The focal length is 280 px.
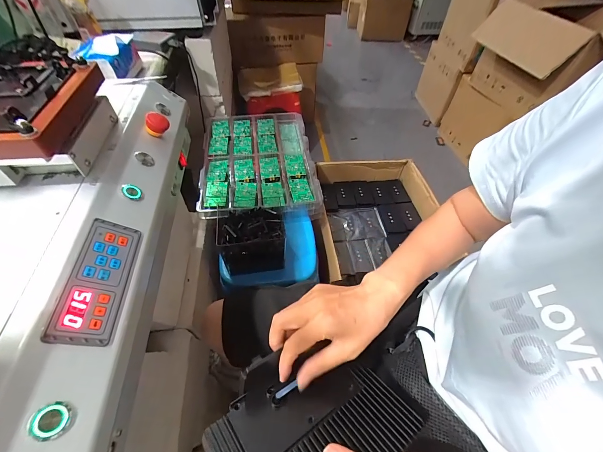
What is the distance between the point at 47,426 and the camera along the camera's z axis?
181mm

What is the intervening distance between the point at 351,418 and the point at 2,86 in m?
0.52

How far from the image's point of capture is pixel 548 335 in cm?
20.3

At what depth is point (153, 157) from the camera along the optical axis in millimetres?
359

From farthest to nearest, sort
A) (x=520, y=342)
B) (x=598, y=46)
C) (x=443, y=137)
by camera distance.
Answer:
(x=443, y=137) > (x=598, y=46) > (x=520, y=342)

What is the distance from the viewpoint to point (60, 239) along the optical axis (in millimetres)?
248

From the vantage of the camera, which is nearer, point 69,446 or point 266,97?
point 69,446

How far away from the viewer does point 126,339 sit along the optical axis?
0.785 ft

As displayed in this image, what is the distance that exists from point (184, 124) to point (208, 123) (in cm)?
60.7

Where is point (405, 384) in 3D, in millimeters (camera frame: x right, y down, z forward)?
(135, 206, 362)

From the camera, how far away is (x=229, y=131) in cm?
97.2

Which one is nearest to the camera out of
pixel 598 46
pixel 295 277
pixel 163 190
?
pixel 163 190

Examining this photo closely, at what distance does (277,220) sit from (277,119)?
1.626 feet

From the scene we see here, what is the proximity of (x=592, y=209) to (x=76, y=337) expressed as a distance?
39.0 cm

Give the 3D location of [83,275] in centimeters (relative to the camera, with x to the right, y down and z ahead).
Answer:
(-18.7, 4.2, 24.0)

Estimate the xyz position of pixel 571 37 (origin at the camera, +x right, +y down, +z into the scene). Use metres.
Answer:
(0.964, -0.671, 0.993)

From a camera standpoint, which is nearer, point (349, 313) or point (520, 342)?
point (520, 342)

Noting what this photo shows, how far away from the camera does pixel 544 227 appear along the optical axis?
0.724ft

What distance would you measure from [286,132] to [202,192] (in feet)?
1.38

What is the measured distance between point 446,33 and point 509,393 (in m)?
2.09

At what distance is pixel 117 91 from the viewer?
404 mm

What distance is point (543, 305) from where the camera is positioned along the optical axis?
0.21 m

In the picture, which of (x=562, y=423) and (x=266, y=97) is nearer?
(x=562, y=423)
